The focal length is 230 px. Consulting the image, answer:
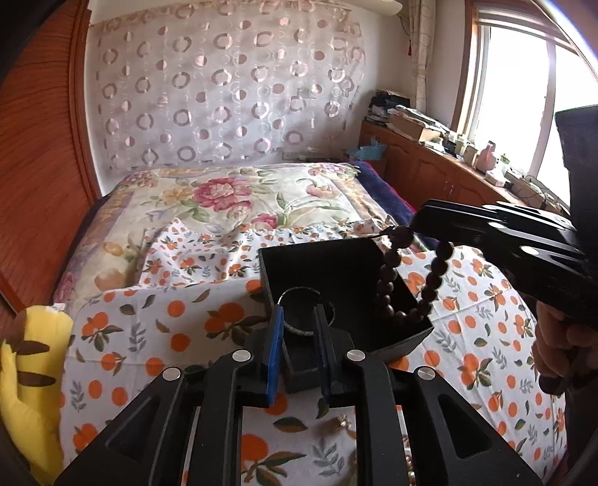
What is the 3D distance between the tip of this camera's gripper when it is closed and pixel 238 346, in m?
0.105

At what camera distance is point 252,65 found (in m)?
1.312

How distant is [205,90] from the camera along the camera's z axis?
4.397ft

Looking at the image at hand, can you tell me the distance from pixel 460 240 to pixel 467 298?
24.1 centimetres

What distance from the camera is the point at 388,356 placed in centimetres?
16.9

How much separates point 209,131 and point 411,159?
5.254 feet

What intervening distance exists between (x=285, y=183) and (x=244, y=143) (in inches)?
39.36

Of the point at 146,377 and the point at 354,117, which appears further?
the point at 354,117

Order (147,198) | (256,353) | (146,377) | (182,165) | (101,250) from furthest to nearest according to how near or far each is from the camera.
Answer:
(182,165)
(147,198)
(101,250)
(146,377)
(256,353)

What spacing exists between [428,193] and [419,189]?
9.4cm

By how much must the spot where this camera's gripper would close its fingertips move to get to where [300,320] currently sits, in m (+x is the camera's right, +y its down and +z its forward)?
(0.002, 0.029, 0.088)

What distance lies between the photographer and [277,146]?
186.3cm

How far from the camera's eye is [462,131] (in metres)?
1.350

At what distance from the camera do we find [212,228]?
769mm

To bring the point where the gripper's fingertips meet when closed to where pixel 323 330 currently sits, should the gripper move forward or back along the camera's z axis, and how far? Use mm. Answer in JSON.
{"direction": "back", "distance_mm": 36}

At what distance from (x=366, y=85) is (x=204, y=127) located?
1.485m

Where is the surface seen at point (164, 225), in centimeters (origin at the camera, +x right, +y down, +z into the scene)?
(-49.4, -10.5, 73.8)

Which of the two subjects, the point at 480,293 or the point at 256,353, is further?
the point at 480,293

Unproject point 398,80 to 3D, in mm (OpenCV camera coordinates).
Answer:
(978, -1710, 1612)

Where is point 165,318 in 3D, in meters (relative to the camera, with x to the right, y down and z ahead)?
(-0.143, 0.068, 0.210)

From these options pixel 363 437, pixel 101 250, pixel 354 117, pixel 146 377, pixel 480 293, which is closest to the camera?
pixel 363 437

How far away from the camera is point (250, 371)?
0.248 ft

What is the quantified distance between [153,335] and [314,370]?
17.1 cm

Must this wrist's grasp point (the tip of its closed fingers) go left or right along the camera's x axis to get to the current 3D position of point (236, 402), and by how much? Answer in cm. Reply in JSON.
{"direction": "left", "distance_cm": 1.9}

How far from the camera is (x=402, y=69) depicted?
59.17 inches

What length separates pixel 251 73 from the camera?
135.8 cm

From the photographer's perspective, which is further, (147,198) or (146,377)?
(147,198)
